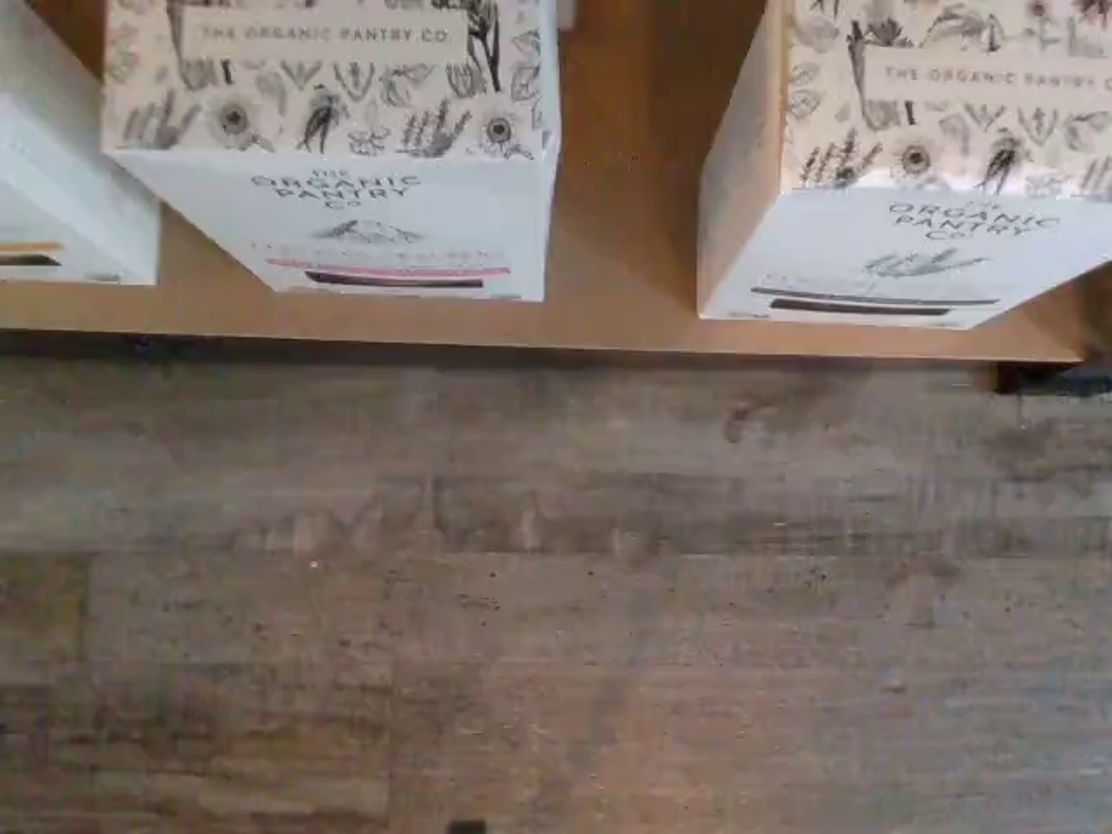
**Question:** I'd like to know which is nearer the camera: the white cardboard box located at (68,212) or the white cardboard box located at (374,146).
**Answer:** the white cardboard box located at (374,146)

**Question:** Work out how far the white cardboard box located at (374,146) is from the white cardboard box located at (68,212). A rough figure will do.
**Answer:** about 155 millimetres

